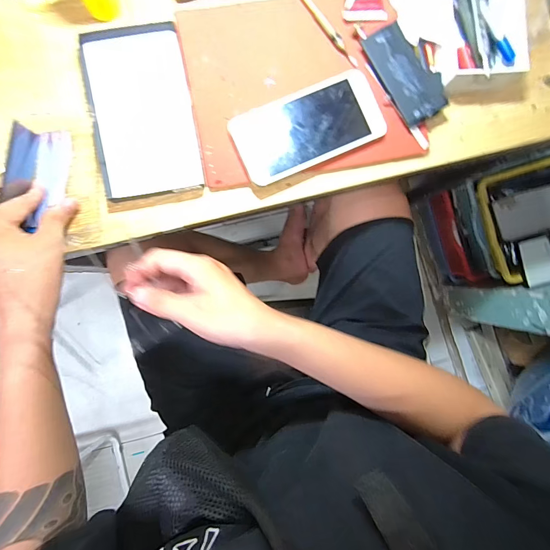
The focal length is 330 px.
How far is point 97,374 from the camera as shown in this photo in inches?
43.14

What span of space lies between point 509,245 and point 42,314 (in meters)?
0.87

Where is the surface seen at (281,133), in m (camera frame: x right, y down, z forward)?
(0.006, -0.150, 0.355)

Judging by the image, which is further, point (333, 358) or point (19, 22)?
point (19, 22)

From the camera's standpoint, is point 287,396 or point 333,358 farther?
point 287,396

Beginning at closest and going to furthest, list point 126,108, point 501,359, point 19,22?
1. point 19,22
2. point 126,108
3. point 501,359

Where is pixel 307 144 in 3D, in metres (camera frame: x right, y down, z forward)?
(0.035, -0.139, 0.356)

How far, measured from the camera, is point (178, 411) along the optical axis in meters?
0.50

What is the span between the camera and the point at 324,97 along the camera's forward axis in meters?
0.36

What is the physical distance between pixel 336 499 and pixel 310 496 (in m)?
0.03

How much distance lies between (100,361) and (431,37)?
118.3 cm

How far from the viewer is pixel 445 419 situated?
31.8cm

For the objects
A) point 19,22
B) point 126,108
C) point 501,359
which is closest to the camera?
point 19,22

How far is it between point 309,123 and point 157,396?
0.45m

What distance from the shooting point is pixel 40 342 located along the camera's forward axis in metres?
0.30

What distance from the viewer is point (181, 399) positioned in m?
0.50

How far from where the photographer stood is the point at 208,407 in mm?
492

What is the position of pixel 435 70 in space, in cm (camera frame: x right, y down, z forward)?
(17.9, -22.9, 37.5)

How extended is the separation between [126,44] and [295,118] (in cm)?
26.3

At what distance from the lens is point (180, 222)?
0.37 metres

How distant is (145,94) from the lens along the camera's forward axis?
18.02 inches

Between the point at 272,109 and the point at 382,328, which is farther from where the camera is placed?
the point at 382,328

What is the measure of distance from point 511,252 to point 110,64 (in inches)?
32.99
